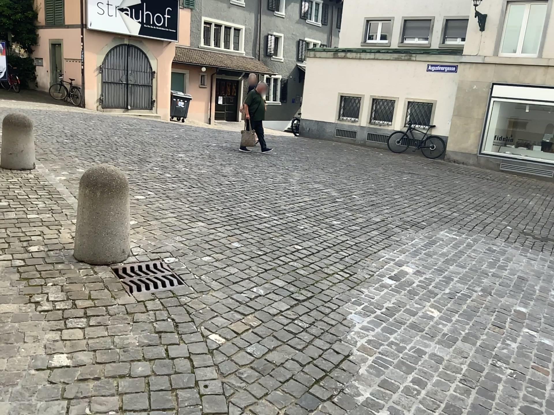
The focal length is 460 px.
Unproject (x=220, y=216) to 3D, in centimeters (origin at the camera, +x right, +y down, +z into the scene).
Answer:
(-56, 9, 498)

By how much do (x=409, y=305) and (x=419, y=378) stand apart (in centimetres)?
100

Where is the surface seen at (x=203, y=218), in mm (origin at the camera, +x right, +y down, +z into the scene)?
(-715, 110, 4785)

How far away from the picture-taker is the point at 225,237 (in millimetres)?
4301

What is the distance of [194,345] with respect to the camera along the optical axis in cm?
244

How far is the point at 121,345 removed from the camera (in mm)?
2342

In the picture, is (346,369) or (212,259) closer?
(346,369)

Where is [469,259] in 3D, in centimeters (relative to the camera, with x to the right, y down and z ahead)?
(212, 56, 498)

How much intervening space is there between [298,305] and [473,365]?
113 cm

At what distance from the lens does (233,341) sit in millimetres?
2543

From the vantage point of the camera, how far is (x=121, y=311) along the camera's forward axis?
2688 millimetres

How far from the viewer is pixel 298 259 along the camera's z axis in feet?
13.3

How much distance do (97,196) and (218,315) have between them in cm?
125

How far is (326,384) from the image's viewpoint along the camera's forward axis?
231cm

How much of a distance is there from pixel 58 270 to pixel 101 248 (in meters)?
0.32

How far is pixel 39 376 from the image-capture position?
205 centimetres

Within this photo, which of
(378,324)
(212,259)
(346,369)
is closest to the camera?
(346,369)

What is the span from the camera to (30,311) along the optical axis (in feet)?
8.40

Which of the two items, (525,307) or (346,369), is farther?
(525,307)

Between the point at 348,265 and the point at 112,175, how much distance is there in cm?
211

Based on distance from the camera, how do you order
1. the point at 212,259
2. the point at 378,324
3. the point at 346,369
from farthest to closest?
1. the point at 212,259
2. the point at 378,324
3. the point at 346,369

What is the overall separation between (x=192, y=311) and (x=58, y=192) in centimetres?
290
